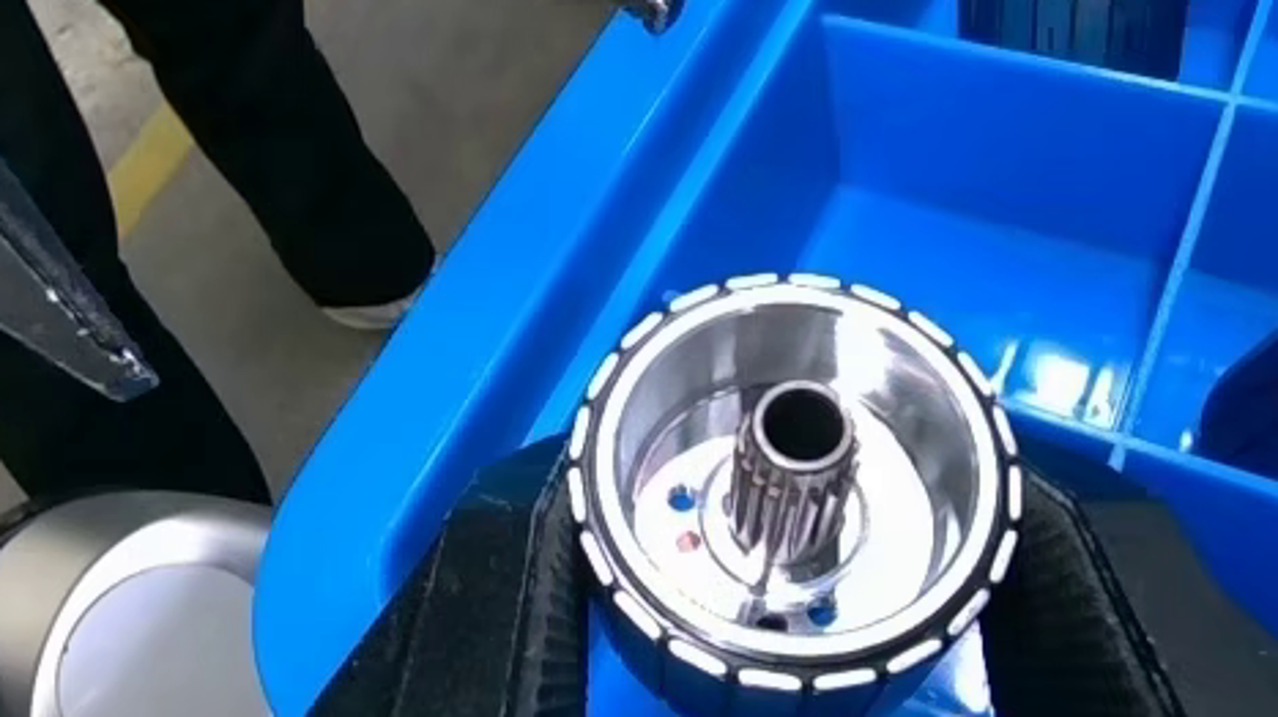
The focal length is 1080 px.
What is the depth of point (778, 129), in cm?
14.7
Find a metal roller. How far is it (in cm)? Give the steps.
Position in the image: (794, 485)
Edge pixels: (634, 669), (934, 324)
Span in the image = sqrt((934 - 634)^2 + (669 - 324)^2) = 457 px
Physical span: about 3.6 cm
Distance = focal length * physical span / span in the image = 1080 * 3.6 / 457 = 8.5 cm
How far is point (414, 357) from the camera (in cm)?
11.2
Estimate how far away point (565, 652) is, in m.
0.076
